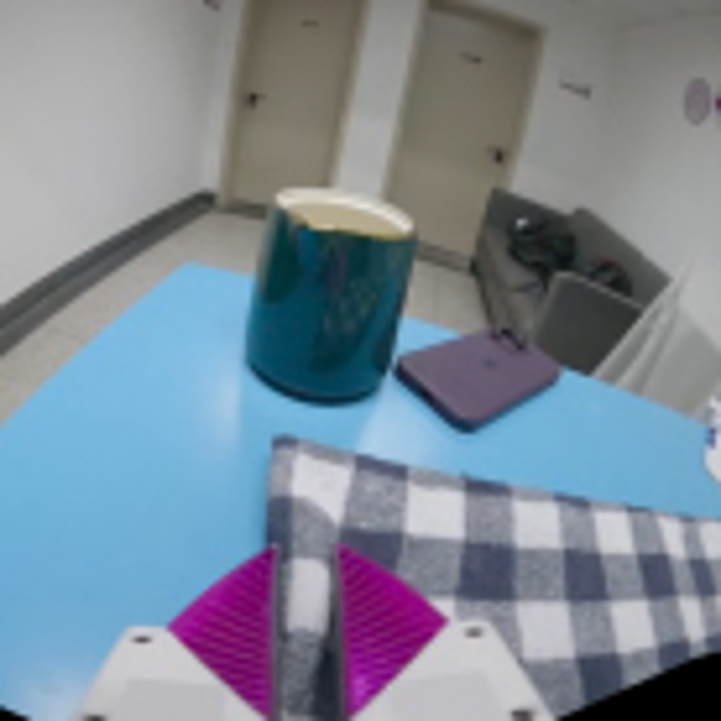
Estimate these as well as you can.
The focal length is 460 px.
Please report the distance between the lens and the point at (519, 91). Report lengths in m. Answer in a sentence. The range from the camera to the point at (519, 91) is 2.94 m.
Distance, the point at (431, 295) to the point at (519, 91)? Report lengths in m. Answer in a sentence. The direct distance between the point at (431, 295) and the point at (519, 91) works out to 1.87 m.
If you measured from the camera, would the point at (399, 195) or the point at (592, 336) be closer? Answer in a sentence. Of the point at (592, 336) and the point at (399, 195), the one nearer the lens is the point at (592, 336).
